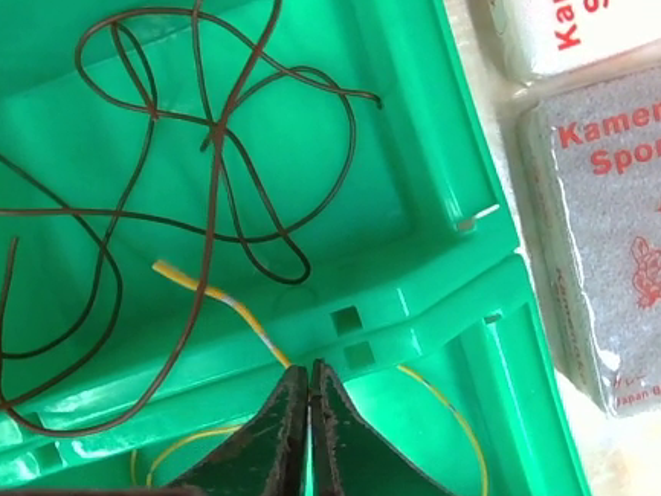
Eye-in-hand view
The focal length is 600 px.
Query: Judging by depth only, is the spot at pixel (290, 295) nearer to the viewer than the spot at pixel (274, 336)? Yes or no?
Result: no
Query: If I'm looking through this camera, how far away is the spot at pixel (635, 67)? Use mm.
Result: 208
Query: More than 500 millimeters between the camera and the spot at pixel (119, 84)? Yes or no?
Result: no
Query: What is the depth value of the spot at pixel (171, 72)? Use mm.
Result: 219
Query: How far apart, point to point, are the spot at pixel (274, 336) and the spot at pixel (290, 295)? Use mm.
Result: 32
